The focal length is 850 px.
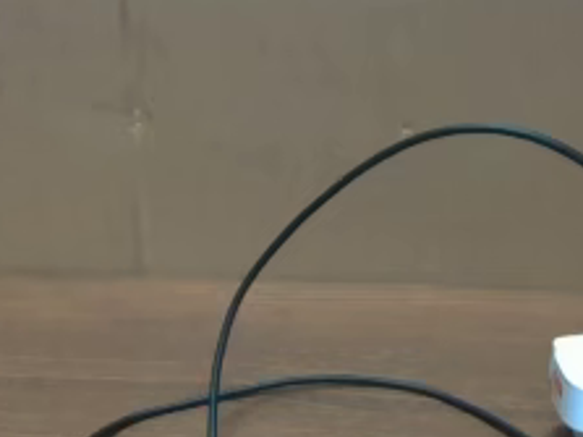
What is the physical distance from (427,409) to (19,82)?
37.0 cm

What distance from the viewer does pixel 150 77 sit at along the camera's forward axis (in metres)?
0.605

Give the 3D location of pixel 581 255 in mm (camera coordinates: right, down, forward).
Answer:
(204, 27, 610)

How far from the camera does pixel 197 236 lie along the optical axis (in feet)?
2.084

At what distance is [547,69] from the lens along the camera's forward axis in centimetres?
57.7

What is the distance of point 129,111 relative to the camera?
613mm

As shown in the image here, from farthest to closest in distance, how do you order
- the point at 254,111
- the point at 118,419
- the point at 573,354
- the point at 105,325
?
the point at 254,111, the point at 105,325, the point at 118,419, the point at 573,354

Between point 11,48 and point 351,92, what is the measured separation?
0.242 metres

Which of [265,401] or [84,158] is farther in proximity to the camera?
[84,158]

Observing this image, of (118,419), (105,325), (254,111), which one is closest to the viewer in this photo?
(118,419)

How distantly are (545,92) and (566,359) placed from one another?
0.752 ft

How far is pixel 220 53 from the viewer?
595 mm

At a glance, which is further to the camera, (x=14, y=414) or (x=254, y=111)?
(x=254, y=111)

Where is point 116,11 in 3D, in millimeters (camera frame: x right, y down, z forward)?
(-120, -140, 594)

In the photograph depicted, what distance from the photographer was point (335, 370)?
0.508 metres

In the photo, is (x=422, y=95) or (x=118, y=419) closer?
(x=118, y=419)

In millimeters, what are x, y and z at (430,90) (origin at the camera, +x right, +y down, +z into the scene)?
(92, -84, 588)

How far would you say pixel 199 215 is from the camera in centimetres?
63.0

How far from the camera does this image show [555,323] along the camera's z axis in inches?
22.24

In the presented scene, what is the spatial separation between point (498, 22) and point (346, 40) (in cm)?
9.8

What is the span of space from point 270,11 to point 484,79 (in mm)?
149

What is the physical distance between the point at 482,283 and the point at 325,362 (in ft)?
0.540

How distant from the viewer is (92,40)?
23.68 inches
